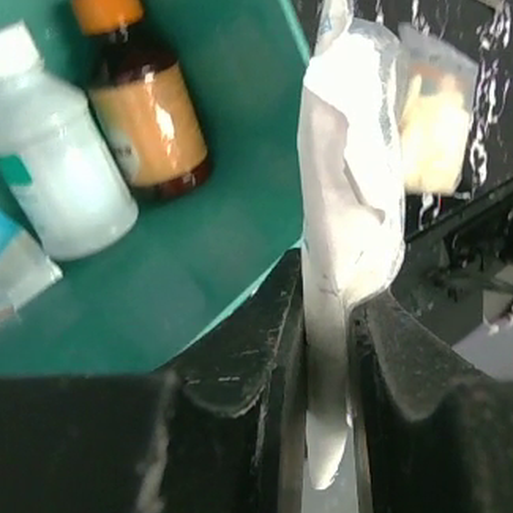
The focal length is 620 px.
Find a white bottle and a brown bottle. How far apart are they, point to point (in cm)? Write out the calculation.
White bottle: pixel (40, 134), depth ≈ 25.1 cm
Brown bottle: pixel (138, 93), depth ≈ 27.6 cm
Offset in the image plane ≈ 3.8 cm
Depth offset = 27.6 − 25.1 = 2.5 cm
Straight-line distance = √(offset in the image plane² + depth offset²) = √(3.8² + 2.5²) = 4.5 cm
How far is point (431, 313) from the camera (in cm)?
54.7
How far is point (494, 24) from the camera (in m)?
0.540
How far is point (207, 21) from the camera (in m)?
0.262
